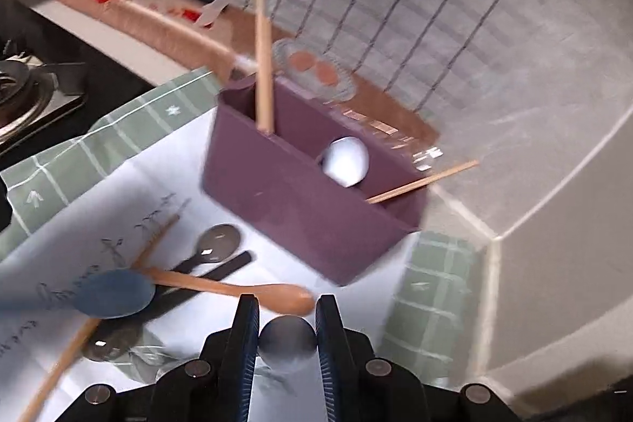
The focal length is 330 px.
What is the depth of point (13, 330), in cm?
17.4
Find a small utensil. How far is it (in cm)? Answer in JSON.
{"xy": [344, 160], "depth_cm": 28.4}
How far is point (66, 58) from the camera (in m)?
0.363
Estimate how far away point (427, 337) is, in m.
0.291
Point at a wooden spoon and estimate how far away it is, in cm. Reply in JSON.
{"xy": [287, 299], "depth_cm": 27.3}
